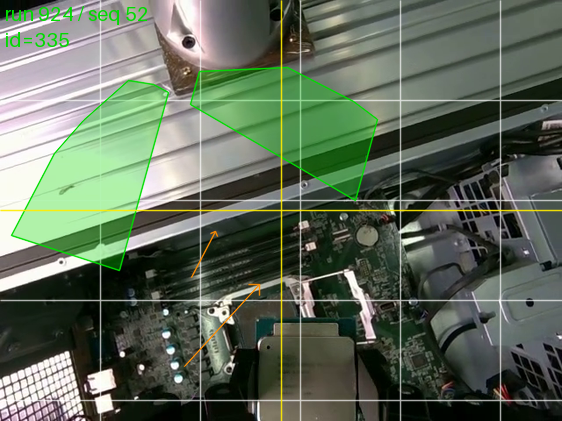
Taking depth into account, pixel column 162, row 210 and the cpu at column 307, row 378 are 11 cm apart.
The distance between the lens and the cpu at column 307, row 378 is 14 cm.
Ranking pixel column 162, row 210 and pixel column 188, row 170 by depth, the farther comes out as pixel column 188, row 170.
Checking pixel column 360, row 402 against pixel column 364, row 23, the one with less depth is pixel column 360, row 402.
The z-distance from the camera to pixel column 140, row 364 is 32 cm.
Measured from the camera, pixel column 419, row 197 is 35 cm away.
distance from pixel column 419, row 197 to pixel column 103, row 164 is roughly 33 cm
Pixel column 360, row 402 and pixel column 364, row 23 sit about 38 cm from each other.
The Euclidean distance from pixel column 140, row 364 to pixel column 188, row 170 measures 19 cm.
